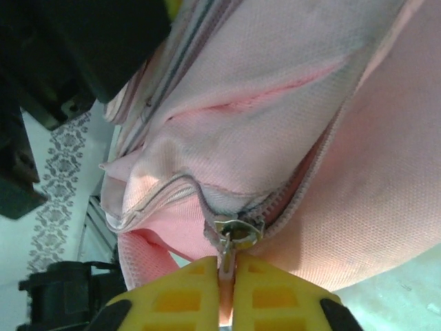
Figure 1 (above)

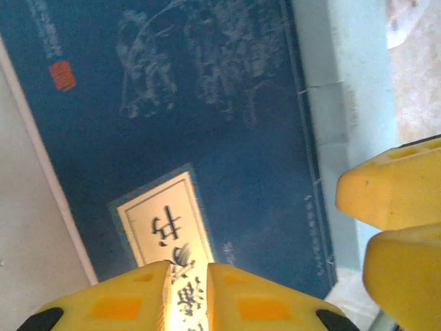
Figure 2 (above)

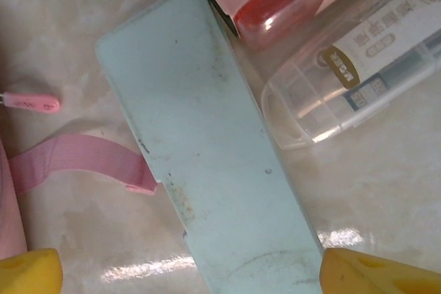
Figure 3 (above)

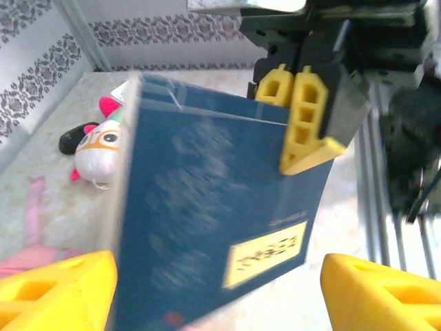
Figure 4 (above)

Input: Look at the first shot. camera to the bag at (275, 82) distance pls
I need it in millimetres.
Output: I'd say 84 millimetres.
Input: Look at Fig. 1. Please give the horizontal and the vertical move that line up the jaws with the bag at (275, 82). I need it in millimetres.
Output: Move the gripper 17 millimetres right and 60 millimetres up.
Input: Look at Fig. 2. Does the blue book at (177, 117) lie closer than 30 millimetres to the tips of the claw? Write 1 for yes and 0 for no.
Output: 0
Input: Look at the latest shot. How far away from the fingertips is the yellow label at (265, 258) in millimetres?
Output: The gap is 115 millimetres.
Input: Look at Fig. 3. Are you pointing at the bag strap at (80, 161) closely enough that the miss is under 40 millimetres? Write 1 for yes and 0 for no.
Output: 0
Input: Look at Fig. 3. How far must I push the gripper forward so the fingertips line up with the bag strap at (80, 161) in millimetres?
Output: 109 millimetres in the pointing direction.
